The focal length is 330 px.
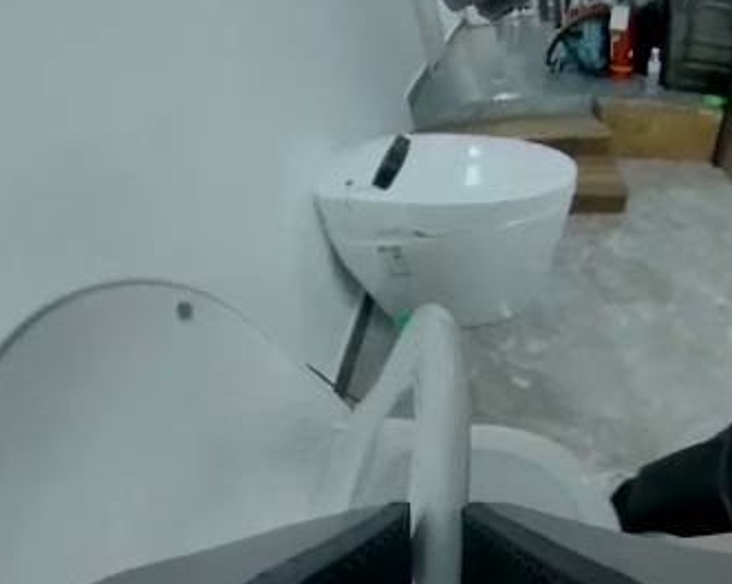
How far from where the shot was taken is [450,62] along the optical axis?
7.803 feet

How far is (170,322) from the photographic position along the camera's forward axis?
0.280 m

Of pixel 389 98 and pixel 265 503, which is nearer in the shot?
pixel 265 503

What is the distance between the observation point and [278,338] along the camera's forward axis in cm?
74.3

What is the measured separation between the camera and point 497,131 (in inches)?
56.07

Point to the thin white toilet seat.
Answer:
(431,406)

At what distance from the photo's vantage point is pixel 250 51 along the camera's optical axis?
691 millimetres

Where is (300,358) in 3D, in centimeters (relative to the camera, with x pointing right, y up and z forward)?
(-16.1, -15.8, 80.5)

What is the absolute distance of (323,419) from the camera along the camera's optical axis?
1.448ft

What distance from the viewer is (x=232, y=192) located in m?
0.654

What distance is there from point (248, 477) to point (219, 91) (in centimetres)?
68.2

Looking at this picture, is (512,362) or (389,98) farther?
(389,98)

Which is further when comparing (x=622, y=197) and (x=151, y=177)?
(x=622, y=197)

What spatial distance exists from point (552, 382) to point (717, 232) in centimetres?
98.5

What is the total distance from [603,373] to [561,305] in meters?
0.265

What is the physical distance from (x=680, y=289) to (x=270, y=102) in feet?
4.240

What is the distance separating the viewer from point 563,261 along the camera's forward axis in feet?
3.384

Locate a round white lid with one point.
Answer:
(102, 422)

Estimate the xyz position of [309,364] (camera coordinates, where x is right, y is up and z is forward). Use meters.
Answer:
(-0.145, -0.181, 0.835)
